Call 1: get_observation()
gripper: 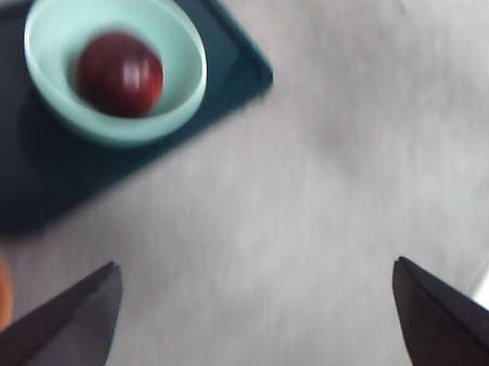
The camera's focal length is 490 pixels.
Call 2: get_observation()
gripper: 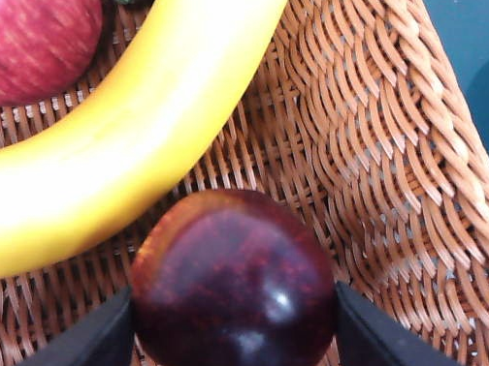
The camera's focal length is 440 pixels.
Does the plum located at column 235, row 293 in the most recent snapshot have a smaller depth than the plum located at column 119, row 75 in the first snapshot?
yes

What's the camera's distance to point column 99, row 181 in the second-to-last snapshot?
353 mm

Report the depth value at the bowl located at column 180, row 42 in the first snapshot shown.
381 mm

